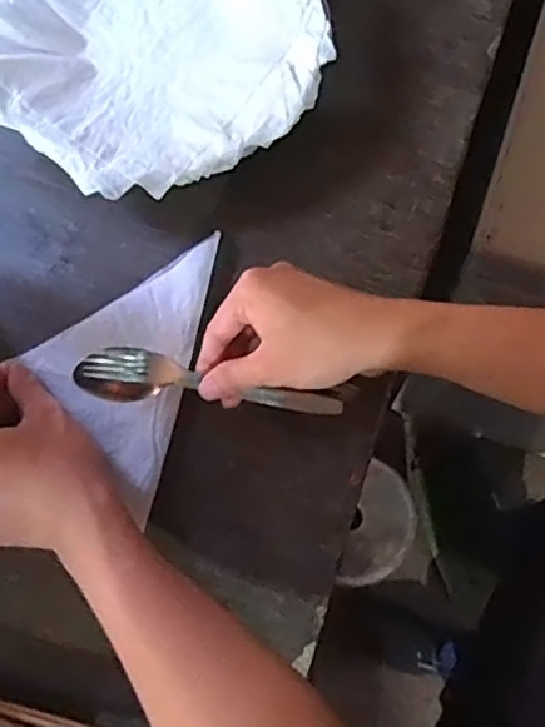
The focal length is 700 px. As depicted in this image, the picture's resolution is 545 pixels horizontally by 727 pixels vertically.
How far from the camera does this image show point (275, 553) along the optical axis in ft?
1.467

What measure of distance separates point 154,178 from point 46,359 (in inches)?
5.59

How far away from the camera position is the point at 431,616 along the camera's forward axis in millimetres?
1298

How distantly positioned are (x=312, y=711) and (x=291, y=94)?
0.381m

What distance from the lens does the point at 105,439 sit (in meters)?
0.471

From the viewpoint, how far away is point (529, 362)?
1.230 feet

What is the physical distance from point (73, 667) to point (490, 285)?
1.519ft

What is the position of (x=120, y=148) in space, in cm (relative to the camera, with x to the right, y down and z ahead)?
(-10.1, -14.7, 48.2)

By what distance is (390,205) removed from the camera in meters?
0.496

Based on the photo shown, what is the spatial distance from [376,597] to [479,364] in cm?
103.9

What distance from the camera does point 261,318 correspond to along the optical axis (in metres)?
0.402

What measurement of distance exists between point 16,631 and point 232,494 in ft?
0.526

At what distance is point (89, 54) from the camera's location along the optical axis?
514 millimetres

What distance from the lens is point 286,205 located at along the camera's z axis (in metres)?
0.501

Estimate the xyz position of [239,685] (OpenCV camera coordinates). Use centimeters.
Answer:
(-1.4, 15.5, 34.2)

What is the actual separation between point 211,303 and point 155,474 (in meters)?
0.124

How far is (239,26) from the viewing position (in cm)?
50.8

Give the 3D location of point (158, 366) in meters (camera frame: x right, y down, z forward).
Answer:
(-0.071, 0.001, 0.455)
